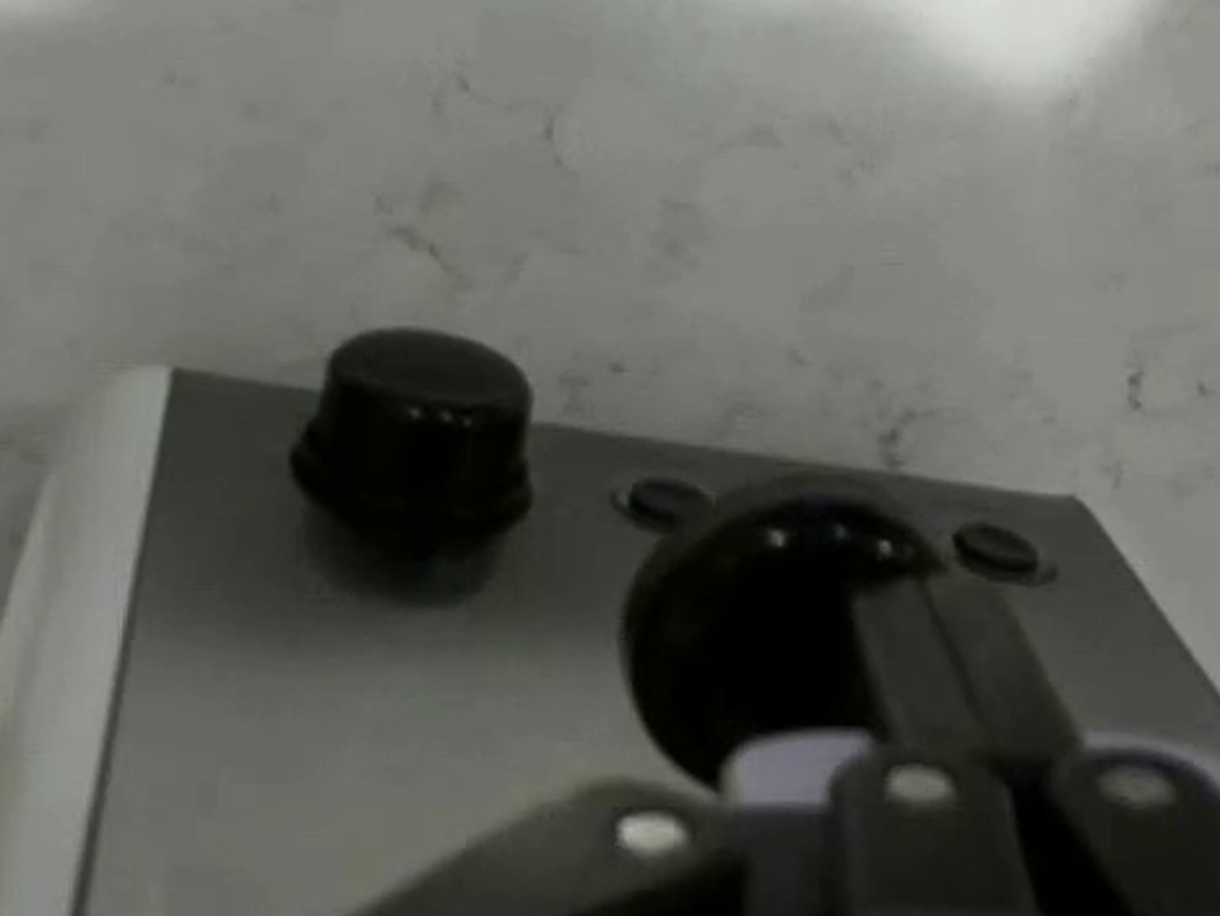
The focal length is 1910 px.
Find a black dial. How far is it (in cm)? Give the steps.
Pixel: (420, 454)
Edges: (295, 446), (529, 446)
Span in pixels = 529 - 295 = 234 px
Physical span ≈ 3.0 cm
Distance from the camera = focal length × physical span / span in pixels = 1910 × 3.0 / 234 = 24.5 cm
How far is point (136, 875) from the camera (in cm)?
17.2
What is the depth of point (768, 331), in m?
0.286
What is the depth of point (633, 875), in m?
0.116
